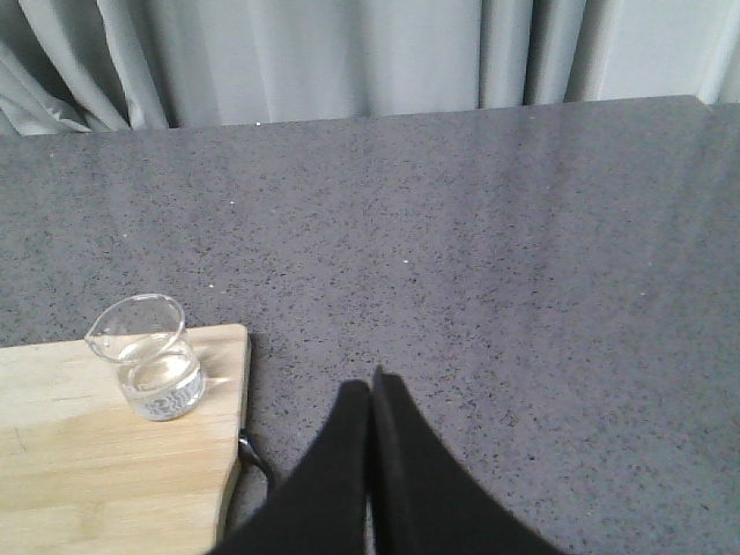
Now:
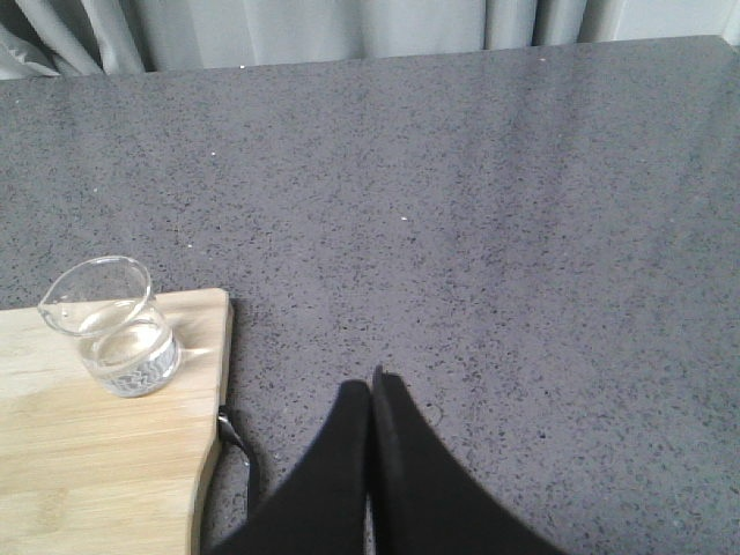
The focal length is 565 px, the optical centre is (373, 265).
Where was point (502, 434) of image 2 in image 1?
[495, 456]
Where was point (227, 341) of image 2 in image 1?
[246, 371]
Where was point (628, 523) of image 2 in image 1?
[609, 535]
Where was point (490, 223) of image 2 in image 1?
[484, 266]
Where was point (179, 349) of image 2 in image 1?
[204, 378]
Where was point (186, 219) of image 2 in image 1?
[208, 261]
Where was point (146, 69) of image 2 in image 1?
[170, 126]
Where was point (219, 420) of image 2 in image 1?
[239, 442]
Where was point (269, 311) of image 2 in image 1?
[284, 345]
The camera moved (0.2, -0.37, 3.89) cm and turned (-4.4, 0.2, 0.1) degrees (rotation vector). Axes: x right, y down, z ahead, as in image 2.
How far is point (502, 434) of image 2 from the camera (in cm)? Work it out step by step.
Same point in image 1: (495, 456)
Lens distortion: small
Corrected for the turn = (495, 456) rotated by (4.4, -0.2, -0.1) degrees = (491, 408)
Disparity in y = 408 - 434 = -26 px
Pixels from centre = 408 - 265 = 143 px
Depth = (focal length · move down - pixels from centre · move ahead) / disparity = (565 · (-0.37) - 143 · 3.89) / (-26) = (-209.05 - 556.27) / (-26) = -765.32 / (-26) = 29.4 cm
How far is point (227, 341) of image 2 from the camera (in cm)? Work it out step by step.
Same point in image 1: (246, 371)
Lens distortion: small
Corrected for the turn = (246, 371) rotated by (4.4, -0.2, -0.1) degrees = (246, 327)
Disparity in x = 246 - 227 = 19 px
Pixels from centre = 246 - 373 = -127 px
Depth = (focal length · move right - pixels from centre · move ahead) / disparity = (565 · 0.2 - (-127) · 3.89) / 19 = (113 - (-494.03)) / 19 = 607.03 / 19 = 31.9 cm
